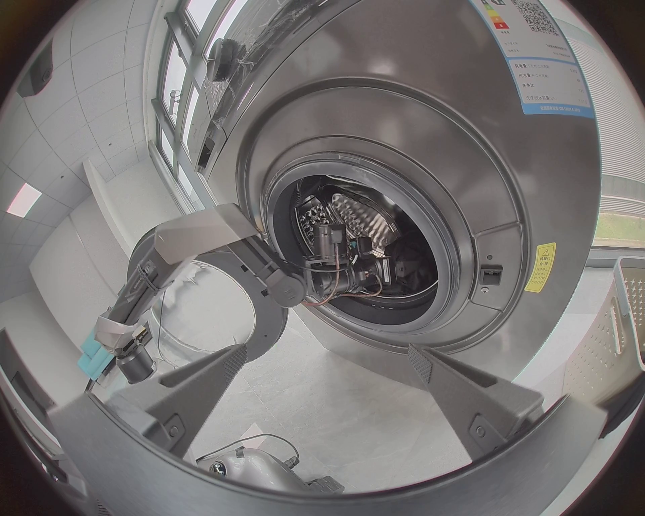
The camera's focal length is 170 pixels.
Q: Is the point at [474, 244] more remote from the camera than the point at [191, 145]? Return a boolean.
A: false
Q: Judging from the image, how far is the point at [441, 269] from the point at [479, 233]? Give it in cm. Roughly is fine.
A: 6 centimetres
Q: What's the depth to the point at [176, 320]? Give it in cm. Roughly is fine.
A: 37 centimetres
